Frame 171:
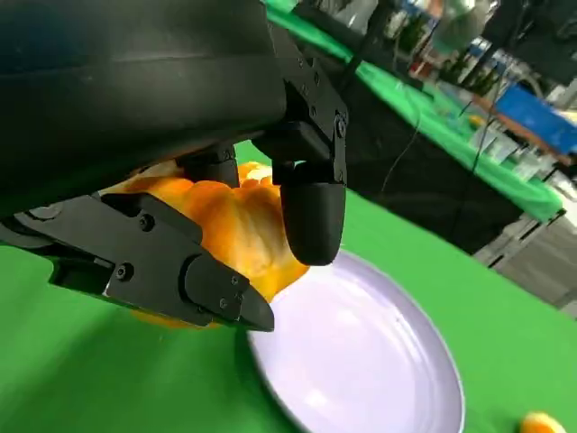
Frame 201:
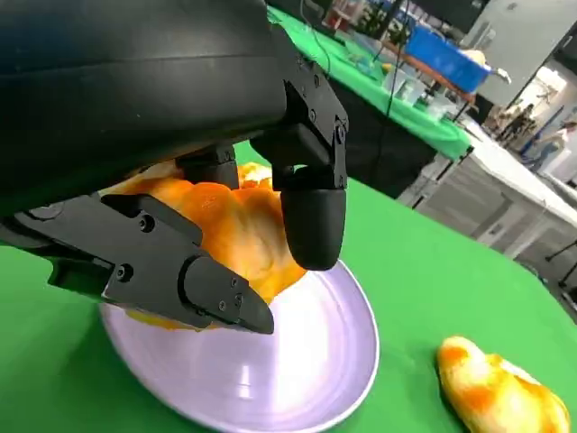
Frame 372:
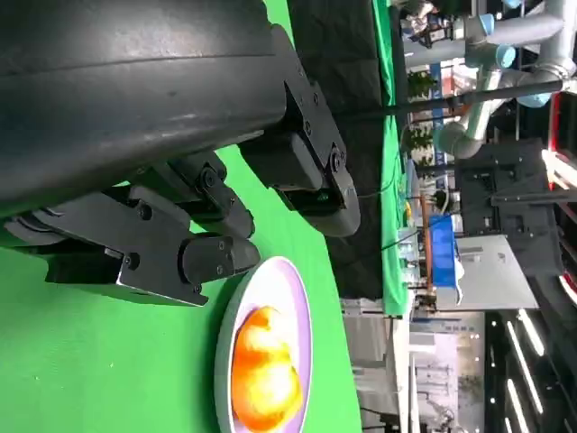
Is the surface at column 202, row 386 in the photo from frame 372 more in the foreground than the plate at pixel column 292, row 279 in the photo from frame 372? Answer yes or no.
yes
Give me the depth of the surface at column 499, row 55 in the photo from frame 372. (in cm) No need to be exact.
131 centimetres
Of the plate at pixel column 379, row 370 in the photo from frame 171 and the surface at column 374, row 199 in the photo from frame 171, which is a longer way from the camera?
the surface at column 374, row 199 in the photo from frame 171
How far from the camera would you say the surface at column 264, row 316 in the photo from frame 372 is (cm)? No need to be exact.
33 centimetres
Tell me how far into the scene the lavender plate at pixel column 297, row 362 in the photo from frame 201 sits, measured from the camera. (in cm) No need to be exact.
24 centimetres
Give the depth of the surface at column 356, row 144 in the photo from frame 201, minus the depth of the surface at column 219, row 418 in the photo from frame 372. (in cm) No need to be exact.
72 centimetres
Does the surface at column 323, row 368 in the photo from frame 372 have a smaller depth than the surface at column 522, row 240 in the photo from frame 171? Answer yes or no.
yes
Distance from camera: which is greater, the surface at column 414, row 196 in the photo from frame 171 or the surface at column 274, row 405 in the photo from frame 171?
the surface at column 414, row 196 in the photo from frame 171
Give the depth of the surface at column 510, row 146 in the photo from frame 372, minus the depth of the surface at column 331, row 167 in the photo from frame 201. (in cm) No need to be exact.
222 centimetres
